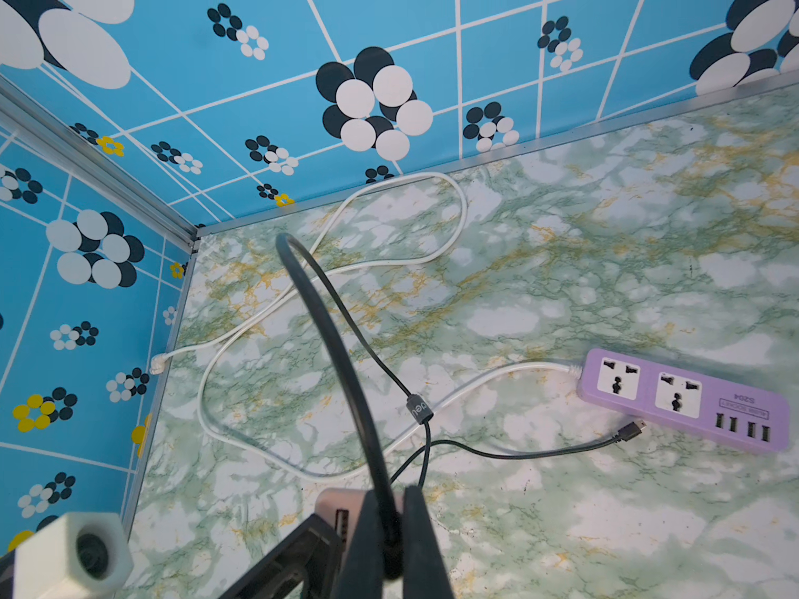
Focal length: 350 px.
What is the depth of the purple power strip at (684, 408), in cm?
31.4
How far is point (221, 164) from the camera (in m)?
0.600
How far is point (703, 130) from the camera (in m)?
0.451
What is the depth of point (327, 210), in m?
0.623
